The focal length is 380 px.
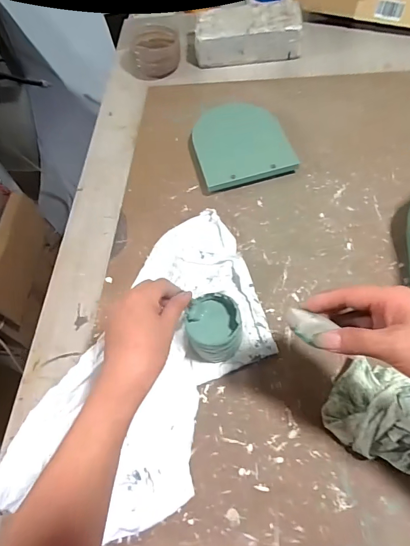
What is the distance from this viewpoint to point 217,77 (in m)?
0.79

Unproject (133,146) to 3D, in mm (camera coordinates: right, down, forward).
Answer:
(-133, -235, 701)

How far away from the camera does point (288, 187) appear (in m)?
0.60

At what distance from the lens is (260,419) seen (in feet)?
1.41

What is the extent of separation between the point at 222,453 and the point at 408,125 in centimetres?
60.3

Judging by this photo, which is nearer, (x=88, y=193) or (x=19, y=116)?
(x=88, y=193)

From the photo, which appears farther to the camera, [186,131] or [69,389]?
[186,131]

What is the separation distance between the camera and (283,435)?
0.42 meters

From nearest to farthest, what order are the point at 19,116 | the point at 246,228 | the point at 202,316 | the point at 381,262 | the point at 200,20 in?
the point at 202,316
the point at 381,262
the point at 246,228
the point at 200,20
the point at 19,116

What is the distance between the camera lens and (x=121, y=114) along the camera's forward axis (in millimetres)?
748

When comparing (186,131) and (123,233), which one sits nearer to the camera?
(123,233)

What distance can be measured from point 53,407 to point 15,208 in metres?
1.04

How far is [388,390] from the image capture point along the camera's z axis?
396 millimetres

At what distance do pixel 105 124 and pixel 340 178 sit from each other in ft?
1.47

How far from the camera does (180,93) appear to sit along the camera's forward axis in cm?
73.9

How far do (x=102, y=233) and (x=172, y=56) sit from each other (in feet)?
1.38

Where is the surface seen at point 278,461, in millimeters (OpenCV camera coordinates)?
(79, 204, 406)

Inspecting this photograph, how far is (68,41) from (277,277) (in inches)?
42.14

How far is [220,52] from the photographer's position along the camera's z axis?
75.1 centimetres

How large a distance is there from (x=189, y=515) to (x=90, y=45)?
1260 mm

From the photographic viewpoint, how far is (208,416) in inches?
17.26

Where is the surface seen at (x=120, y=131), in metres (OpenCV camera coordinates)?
(-0.161, -0.269, 0.718)

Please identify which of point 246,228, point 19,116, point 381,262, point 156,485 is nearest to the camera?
point 156,485
